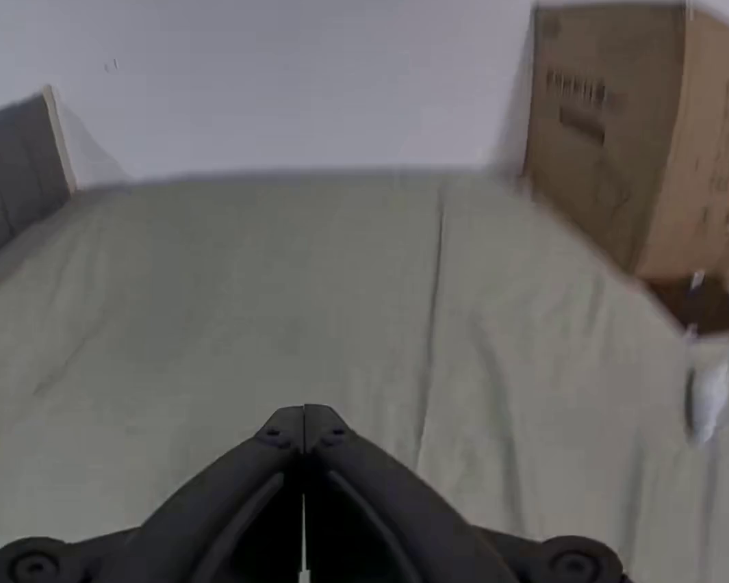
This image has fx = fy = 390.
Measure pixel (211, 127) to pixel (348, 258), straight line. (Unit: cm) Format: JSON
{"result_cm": 66.6}
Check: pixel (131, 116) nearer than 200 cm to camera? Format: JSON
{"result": true}
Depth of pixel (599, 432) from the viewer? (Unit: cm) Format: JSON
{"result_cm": 38.8}
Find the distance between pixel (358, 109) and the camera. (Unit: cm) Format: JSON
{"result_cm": 100.5}
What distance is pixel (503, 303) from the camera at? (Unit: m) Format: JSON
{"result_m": 0.581}
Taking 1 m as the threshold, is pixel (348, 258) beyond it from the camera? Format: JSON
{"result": false}
